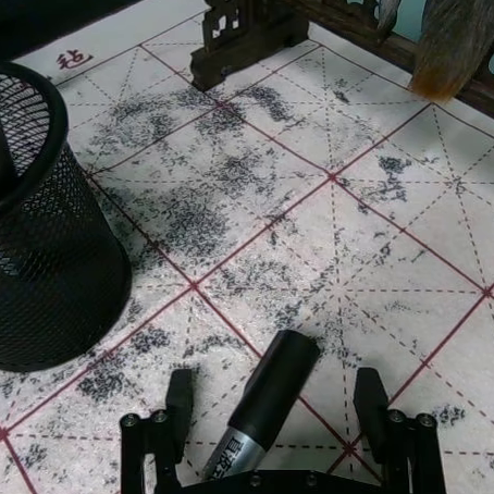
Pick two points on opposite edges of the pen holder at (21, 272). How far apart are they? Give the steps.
Physical span ~ 12.5 cm
Edge pixels: (19, 66), (19, 370)
Span in the image = 370 - 66 = 304 px
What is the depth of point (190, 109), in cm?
28.8
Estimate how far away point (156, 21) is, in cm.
35.0
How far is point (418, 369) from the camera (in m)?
0.187
